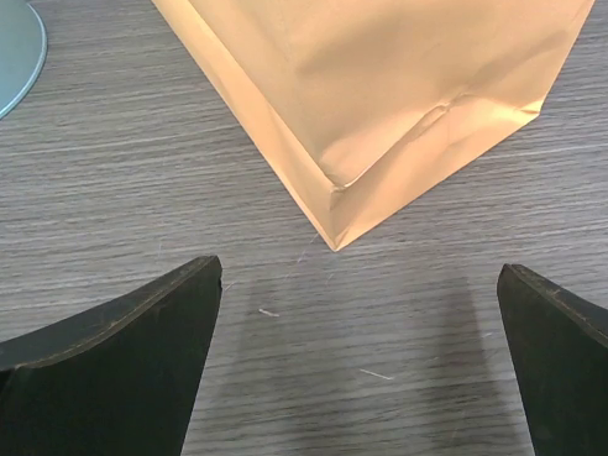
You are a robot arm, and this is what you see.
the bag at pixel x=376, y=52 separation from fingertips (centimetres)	6.8
